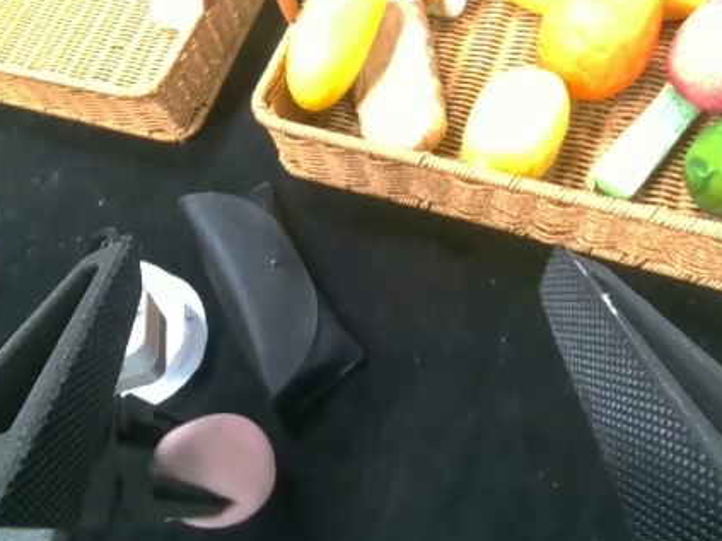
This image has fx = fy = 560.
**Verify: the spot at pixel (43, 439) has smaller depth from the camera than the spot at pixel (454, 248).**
Yes.

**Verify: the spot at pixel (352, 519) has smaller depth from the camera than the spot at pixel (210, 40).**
Yes.

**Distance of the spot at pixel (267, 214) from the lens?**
15.9 in.

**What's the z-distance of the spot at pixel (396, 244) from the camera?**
15.8 in.

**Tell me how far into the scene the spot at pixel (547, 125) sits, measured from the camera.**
13.8 in.

